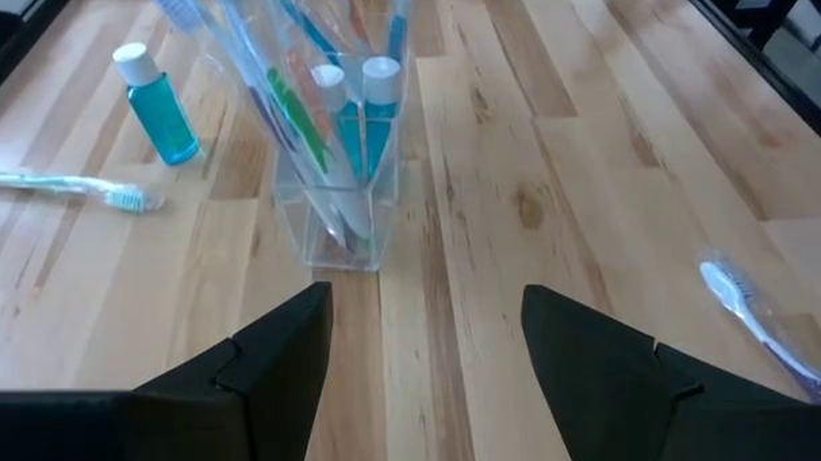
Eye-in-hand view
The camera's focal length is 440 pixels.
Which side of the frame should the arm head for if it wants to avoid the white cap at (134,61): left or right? right
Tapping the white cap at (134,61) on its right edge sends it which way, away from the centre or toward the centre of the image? away from the centre
